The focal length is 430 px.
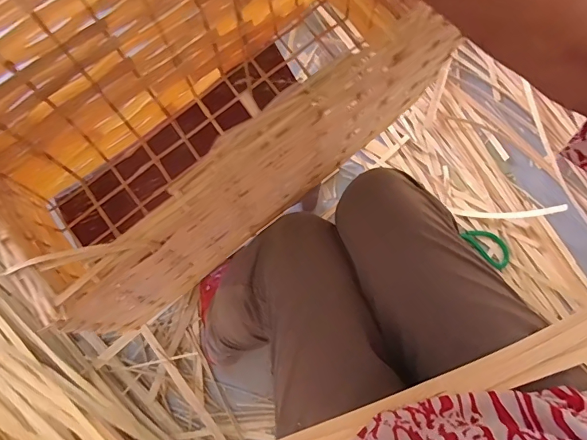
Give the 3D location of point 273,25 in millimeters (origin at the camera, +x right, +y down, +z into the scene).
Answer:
(-25, -235, 516)

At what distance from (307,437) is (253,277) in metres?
0.167

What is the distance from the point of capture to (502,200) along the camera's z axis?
88.7cm

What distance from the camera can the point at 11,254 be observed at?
0.289 metres

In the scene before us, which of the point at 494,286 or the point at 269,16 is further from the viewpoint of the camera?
the point at 269,16

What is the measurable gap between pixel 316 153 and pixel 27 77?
0.814ft

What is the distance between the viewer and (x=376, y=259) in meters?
0.394

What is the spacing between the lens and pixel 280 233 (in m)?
0.444

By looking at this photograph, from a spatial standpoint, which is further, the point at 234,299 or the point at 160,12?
the point at 234,299

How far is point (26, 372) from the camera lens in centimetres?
77.2

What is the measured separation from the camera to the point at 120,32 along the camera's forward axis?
377 mm

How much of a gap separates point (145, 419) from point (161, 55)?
64.8cm

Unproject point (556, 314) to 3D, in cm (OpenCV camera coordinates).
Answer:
(51.0, 18.4, 83.0)

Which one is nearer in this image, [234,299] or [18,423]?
[234,299]

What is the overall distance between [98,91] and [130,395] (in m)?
0.598

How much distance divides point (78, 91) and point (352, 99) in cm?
25.4

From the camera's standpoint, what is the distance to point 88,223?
49.3 cm

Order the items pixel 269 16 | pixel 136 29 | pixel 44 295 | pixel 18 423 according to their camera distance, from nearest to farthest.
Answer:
pixel 44 295
pixel 136 29
pixel 269 16
pixel 18 423

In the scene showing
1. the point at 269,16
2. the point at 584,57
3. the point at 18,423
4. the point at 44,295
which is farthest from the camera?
the point at 18,423

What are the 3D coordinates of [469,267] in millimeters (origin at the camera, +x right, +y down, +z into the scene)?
(164, 45, 397)

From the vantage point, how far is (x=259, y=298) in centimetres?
47.0

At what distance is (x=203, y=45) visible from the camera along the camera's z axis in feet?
1.533

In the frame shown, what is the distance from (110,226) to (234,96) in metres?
0.212
